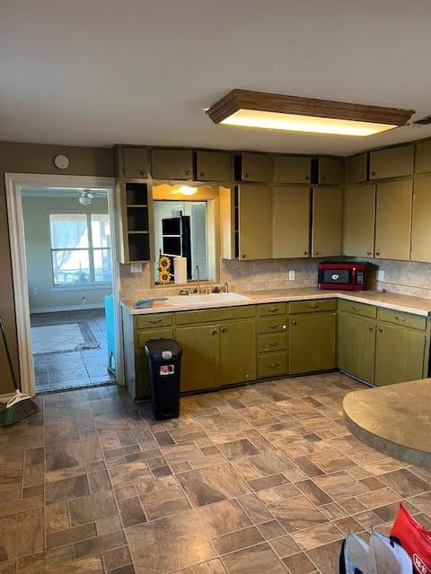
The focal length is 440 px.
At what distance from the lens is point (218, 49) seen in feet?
6.41

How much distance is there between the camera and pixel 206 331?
13.9ft

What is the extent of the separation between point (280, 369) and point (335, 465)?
1.68 meters

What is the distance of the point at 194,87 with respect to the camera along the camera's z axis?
2.46 meters

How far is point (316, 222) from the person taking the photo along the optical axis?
4.95 metres

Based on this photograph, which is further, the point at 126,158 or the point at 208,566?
the point at 126,158

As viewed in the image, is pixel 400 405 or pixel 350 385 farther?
pixel 350 385

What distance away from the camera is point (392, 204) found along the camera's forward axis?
173 inches

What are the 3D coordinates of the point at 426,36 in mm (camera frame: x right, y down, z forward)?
(884, -1053, 1843)

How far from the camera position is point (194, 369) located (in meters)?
4.22

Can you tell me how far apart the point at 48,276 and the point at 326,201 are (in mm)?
6136

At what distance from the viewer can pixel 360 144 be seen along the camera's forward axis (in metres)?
4.25

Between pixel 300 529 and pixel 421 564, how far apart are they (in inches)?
40.7

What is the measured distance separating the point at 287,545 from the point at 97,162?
3.57 meters

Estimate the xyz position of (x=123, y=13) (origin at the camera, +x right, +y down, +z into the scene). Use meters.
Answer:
(-0.34, -1.00, 1.61)

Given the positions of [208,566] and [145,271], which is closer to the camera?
[208,566]

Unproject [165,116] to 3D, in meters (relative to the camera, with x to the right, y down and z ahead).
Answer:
(-0.35, -1.21, 3.09)

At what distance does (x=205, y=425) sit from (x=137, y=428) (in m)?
0.55

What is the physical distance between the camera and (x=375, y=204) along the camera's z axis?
15.1 feet

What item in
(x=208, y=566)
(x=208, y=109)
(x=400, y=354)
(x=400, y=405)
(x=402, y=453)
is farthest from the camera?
(x=400, y=354)

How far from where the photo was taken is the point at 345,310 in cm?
465

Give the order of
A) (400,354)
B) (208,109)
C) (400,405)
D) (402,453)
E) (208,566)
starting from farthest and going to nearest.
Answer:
(400,354) > (208,109) > (208,566) > (400,405) > (402,453)

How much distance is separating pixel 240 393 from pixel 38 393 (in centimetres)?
203
